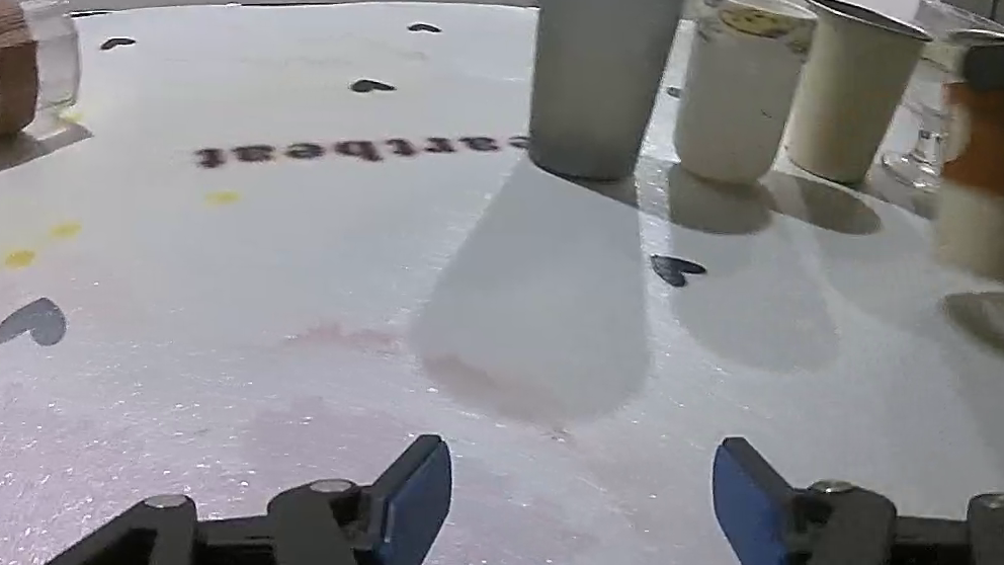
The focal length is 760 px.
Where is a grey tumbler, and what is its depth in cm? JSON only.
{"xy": [609, 6], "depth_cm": 33.4}
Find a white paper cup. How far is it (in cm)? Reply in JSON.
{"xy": [749, 52], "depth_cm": 36.1}
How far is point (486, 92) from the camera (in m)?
0.48
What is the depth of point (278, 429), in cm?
19.9
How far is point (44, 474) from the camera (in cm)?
16.1
